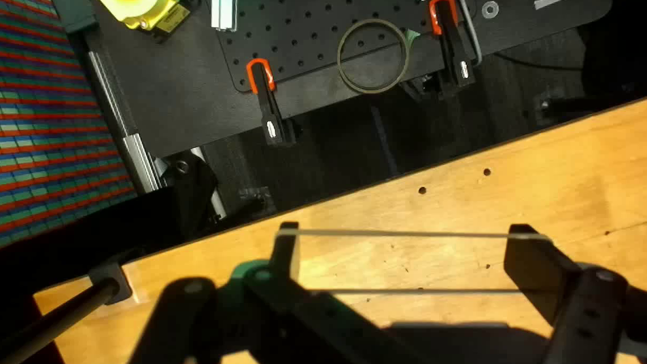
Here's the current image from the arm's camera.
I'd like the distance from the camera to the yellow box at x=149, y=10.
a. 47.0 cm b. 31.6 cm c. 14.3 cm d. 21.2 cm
a
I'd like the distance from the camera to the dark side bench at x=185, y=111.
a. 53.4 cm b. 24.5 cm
a
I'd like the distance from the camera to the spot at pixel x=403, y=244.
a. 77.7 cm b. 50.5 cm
b
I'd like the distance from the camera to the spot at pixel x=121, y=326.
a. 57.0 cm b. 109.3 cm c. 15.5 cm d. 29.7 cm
a
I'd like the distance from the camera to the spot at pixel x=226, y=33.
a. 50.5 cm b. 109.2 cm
a
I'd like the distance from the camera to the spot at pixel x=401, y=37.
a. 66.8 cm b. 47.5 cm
b
